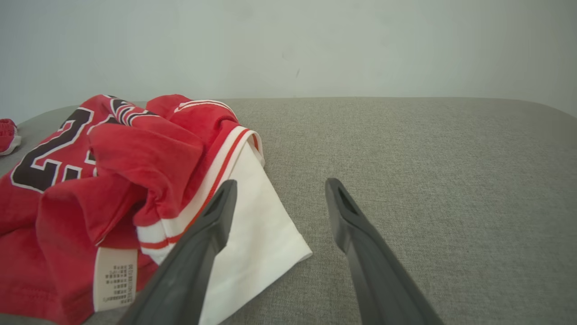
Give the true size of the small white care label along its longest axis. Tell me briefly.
The longest measurement of the small white care label is around 3.3 cm.
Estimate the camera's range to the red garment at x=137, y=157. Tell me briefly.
The range from the camera to the red garment at x=137, y=157 is 12.1 cm.
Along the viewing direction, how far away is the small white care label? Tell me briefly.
The z-distance from the camera to the small white care label is 12.7 cm.
